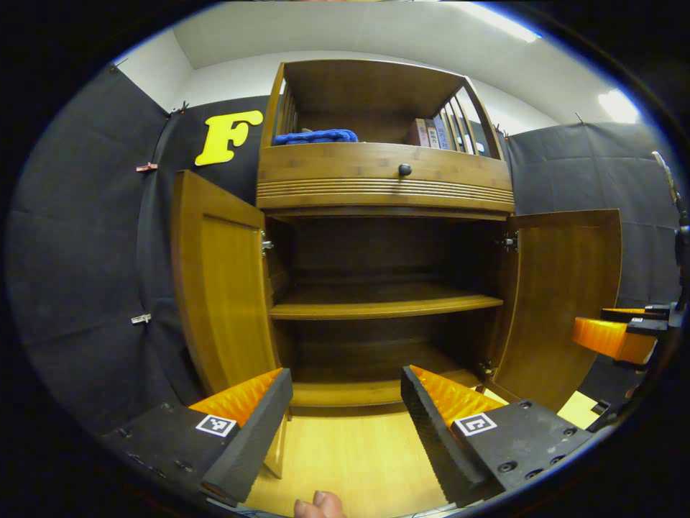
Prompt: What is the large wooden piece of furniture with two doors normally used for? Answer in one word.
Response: Storage

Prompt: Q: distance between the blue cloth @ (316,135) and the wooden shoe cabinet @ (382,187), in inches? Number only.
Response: 8.4

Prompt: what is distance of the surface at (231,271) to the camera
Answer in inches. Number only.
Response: 10.0

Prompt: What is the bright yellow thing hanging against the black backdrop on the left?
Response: It is a large cut-out of the letter F.

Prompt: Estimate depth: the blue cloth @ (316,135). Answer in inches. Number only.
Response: 17.7

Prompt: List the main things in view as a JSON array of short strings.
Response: ["wooden cabinet", "blue cloth", "books", "yellow letter F", "black curtains", "gripper jaws", "ceiling light"]

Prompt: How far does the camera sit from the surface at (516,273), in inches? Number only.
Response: 16.4

